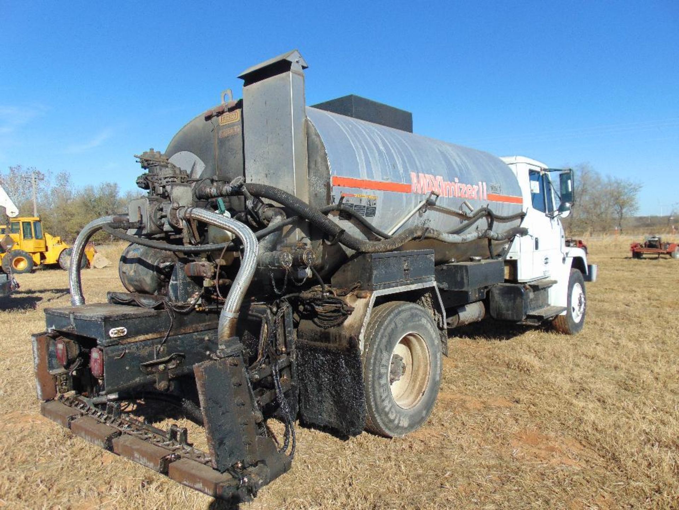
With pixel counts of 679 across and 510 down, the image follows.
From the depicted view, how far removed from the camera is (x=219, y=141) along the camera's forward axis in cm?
429

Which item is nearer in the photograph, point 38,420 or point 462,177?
point 38,420

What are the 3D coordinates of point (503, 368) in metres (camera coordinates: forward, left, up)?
(5.84, -1.92, -1.33)

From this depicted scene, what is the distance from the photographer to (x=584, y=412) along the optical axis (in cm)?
441

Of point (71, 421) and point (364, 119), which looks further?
point (364, 119)

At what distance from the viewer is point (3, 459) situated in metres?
3.70

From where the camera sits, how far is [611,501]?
121 inches

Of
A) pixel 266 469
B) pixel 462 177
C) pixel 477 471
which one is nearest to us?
pixel 266 469

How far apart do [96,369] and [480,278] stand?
12.9ft

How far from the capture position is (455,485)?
3287 millimetres

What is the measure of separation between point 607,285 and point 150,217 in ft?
44.2

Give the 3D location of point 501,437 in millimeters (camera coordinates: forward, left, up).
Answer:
(4000, -1305, -1464)

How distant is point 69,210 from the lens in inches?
1742

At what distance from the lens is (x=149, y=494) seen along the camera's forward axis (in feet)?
10.3

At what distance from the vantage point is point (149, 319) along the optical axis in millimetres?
3459

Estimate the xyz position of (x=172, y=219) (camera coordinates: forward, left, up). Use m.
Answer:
(3.75, 1.26, 0.27)

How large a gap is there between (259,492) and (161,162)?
8.62 ft

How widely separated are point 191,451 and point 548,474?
2377mm

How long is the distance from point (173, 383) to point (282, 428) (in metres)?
1.00

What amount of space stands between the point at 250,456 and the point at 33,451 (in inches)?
83.1

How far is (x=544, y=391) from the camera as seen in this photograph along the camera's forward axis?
4.96 meters

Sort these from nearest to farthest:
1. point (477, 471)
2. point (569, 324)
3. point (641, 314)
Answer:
point (477, 471) → point (569, 324) → point (641, 314)

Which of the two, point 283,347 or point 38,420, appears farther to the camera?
point 38,420
